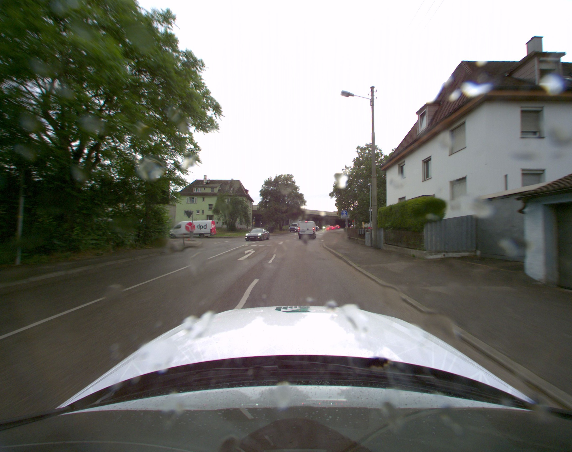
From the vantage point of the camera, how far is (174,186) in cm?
1285

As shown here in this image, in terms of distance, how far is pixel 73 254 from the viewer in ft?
29.8

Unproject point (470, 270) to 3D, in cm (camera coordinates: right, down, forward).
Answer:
(548, 138, 650)

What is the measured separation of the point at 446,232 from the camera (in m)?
8.57

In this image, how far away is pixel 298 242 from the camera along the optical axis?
21.2m

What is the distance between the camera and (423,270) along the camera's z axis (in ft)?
22.3

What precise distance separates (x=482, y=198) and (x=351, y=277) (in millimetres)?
6200

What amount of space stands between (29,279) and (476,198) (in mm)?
15169

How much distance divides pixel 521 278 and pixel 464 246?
10.1 ft

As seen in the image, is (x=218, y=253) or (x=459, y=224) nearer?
(x=459, y=224)

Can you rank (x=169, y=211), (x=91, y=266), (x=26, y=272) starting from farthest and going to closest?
(x=169, y=211), (x=91, y=266), (x=26, y=272)

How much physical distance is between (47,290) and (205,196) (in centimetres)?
4562

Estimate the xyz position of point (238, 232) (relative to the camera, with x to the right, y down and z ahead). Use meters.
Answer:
(-10.18, 1.44, 41.95)

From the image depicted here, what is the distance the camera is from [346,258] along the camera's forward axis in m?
9.53

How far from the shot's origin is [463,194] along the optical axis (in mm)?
11174

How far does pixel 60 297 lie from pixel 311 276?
631 cm

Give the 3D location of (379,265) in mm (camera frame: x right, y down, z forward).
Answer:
(3334, 1493, 7952)

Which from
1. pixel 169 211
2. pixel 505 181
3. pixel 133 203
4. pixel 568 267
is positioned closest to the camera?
pixel 568 267

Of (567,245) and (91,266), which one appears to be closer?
(567,245)

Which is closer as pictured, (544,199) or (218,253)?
(544,199)

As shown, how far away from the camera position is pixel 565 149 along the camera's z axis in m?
9.64

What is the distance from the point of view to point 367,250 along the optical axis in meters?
12.0

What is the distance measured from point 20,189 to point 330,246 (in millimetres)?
15722
